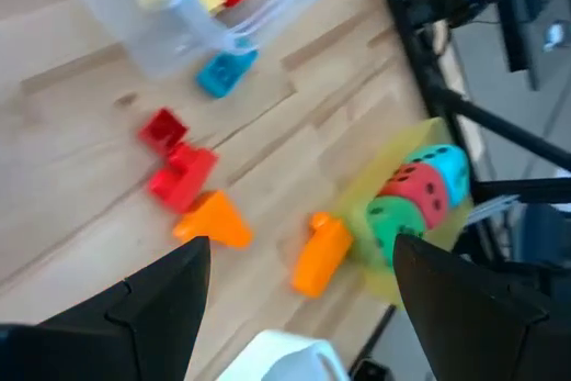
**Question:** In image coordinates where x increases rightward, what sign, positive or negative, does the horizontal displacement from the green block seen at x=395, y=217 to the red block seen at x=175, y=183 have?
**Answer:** Negative

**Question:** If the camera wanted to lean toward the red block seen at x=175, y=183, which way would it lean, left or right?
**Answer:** Left

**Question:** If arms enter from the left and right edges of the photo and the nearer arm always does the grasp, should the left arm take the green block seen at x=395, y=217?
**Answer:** No

